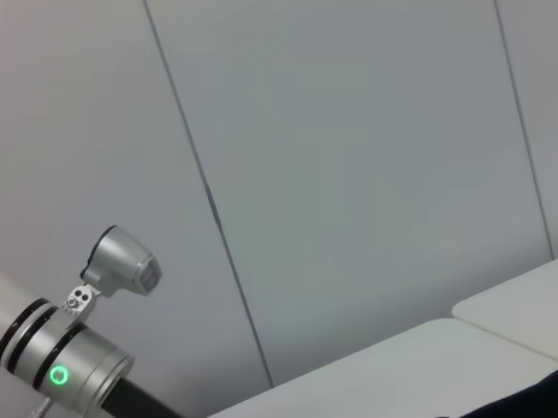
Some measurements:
Camera distance of the spot at pixel (12, 348)? No need to be exact. Write numbers in words. Fifty centimetres.
Camera distance of the spot at pixel (214, 368)? No need to be exact. Write numbers in words. Eighty-five centimetres.
Camera distance of the spot at pixel (254, 299)? No need to be exact. Write numbers in words. Eighty-five centimetres.
